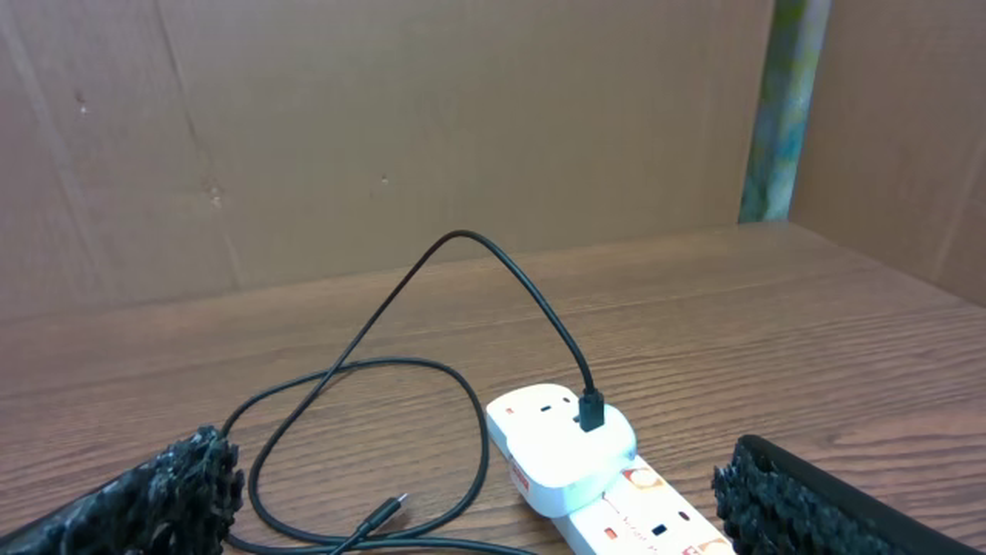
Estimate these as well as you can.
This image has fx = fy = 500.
- lateral and vertical gripper move to the socket at (655,529) (m): right: 0.083, then down: 0.148
- the white adapter at (558,447) left-right relation to gripper: right
- end effector to the socket at (655,529) axial (m): 0.103
- the white adapter at (558,447) axial distance ahead of gripper (m): 0.136
